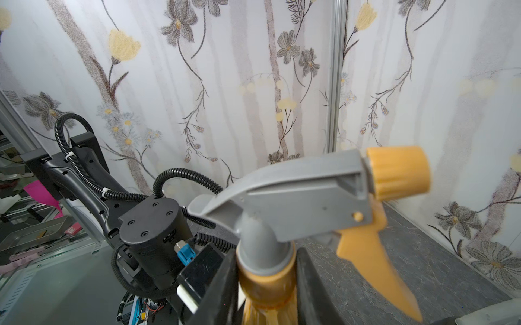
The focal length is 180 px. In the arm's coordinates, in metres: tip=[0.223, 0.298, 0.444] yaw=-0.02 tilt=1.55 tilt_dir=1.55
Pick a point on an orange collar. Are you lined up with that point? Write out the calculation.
Orange collar: pixel (268, 283)
Spot straight below the gripper: (265, 262)
Error right in the picture ≈ 0.002 m
Error up in the picture ≈ -0.014 m
Picture right, in the arm's axes = (cos(yaw), sin(yaw)) = (cos(-0.02), sin(-0.02)) = (1.000, -0.020)
Picture up, in the arm's axes = (-sin(yaw), cos(yaw)) = (0.020, 1.000)
Move = error right · picture right + error up · picture up = 0.002 · (1.000, -0.020) + (-0.014) · (0.020, 1.000) = (0.002, -0.014) m
Goal = tip + move = (0.223, 0.298) + (0.002, -0.014) = (0.225, 0.284) m
Distance to move = √(0.002² + (-0.014)²) = 0.014 m
Lined up (within 0.02 m)? 0.014 < 0.02, so yes
